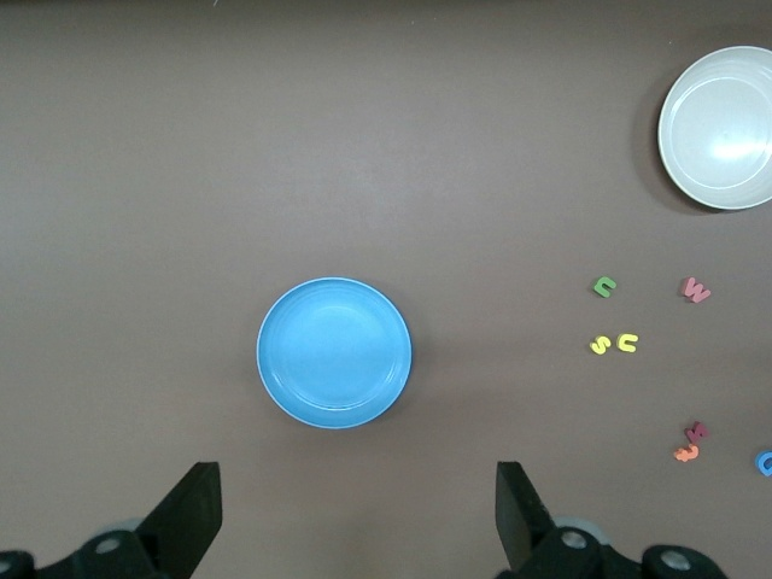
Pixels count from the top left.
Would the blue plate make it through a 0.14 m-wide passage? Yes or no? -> no
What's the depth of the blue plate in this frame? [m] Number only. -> 0.616
